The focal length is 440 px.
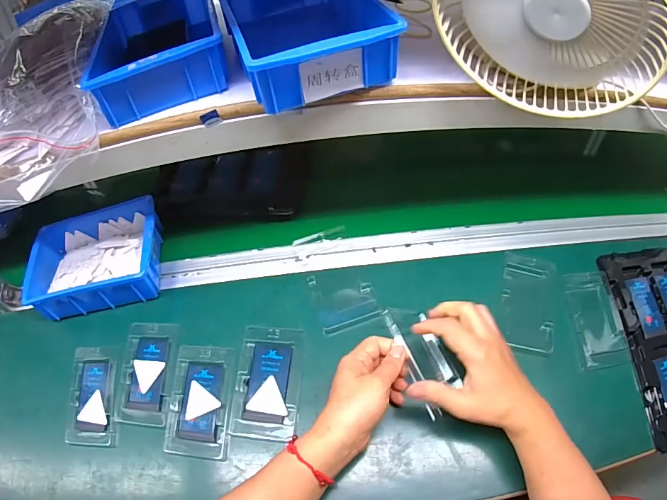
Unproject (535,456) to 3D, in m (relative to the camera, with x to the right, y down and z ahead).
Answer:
(0.187, 0.186, 0.337)

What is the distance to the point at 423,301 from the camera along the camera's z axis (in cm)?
49.8

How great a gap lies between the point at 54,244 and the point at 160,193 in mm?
179

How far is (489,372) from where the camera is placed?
0.36 metres

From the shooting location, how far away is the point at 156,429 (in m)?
0.43

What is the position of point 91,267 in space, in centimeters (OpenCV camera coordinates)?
(-32.2, 1.6, 52.0)

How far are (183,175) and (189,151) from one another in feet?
0.73

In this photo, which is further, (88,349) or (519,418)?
(88,349)

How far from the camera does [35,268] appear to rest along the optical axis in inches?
19.49

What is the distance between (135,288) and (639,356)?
24.61 inches

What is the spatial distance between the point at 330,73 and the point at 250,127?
0.10m

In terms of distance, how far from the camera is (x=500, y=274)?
50.8cm

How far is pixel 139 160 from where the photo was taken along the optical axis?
40.3 centimetres

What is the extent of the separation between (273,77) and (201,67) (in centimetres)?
8.0

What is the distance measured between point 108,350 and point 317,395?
0.27 metres

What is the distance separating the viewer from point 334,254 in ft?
1.78

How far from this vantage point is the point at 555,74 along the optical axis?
0.34m

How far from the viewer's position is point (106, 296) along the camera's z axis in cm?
49.1

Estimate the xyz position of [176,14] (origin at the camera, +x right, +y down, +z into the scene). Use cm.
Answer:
(-18.8, -28.8, 44.7)

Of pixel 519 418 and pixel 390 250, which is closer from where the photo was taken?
pixel 519 418
